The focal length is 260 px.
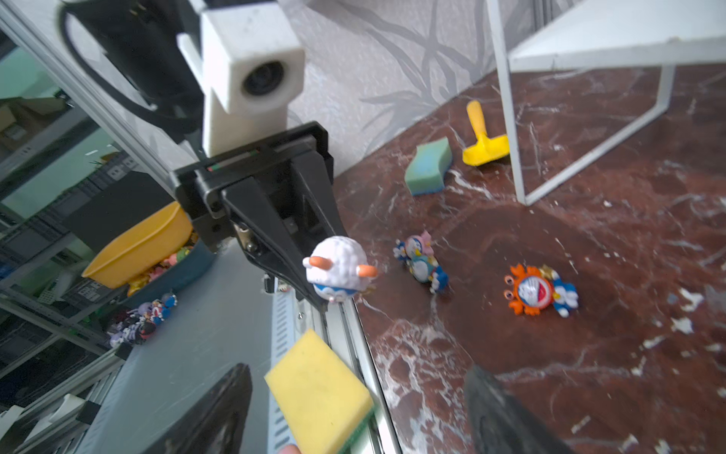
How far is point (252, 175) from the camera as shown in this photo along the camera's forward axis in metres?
0.146

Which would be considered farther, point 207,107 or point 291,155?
point 291,155

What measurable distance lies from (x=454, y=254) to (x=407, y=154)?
31.2 cm

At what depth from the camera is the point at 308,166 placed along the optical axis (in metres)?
0.158

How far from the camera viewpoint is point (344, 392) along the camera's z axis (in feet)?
0.783

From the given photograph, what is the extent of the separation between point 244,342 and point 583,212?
0.468 m

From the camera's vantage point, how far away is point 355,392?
0.235 meters

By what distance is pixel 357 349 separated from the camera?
0.293m

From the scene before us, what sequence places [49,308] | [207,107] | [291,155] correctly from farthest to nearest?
[49,308]
[291,155]
[207,107]

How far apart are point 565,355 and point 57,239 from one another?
2.621 meters

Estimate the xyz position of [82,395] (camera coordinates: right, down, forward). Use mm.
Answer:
(-586, 329, 512)

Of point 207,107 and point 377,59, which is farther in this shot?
point 377,59

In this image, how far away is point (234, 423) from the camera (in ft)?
0.263

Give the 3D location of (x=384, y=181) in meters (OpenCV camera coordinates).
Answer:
(0.043, -0.089, 0.540)

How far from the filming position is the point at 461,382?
22.4cm

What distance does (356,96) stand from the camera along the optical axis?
2.232 ft

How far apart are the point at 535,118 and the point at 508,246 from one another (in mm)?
270
